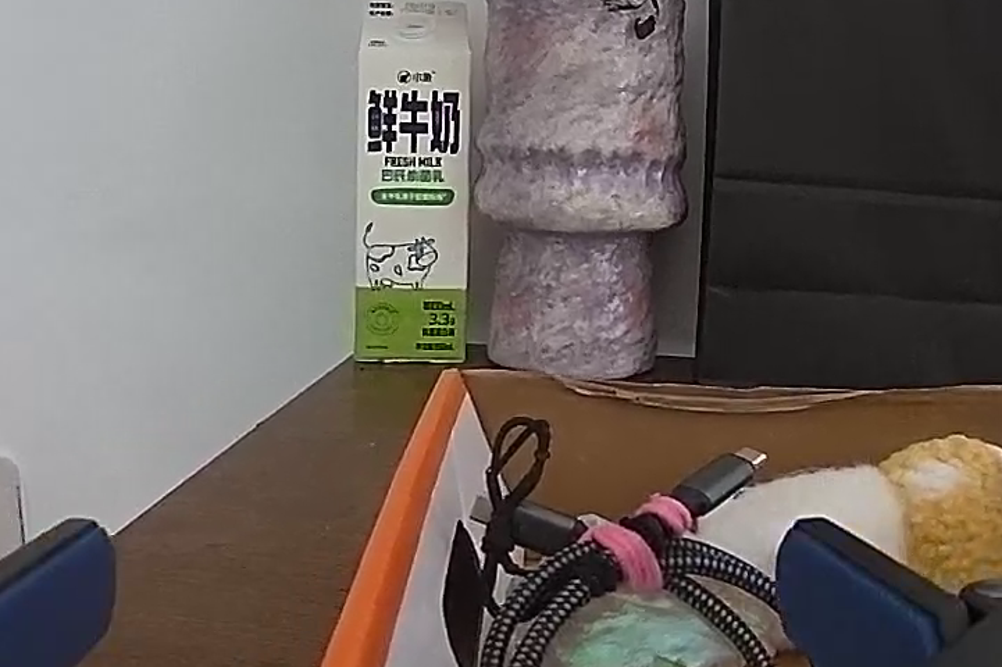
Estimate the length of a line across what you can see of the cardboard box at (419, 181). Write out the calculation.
Actual size ≈ 7.0 cm
Edge pixels: (358, 181), (469, 182)
Size in pixels = sqrt((469 - 358)^2 + (182 - 181)^2) = 111 px
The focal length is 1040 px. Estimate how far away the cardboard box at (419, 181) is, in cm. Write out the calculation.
Distance = focal length * actual size / size in pixels = 1040 * 7.0 / 111 = 65.6 cm
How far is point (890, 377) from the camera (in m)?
0.58
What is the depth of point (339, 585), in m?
0.35
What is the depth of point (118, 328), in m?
0.83
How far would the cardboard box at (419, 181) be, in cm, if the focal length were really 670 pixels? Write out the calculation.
Distance = focal length * actual size / size in pixels = 670 * 7.0 / 111 = 42.3 cm
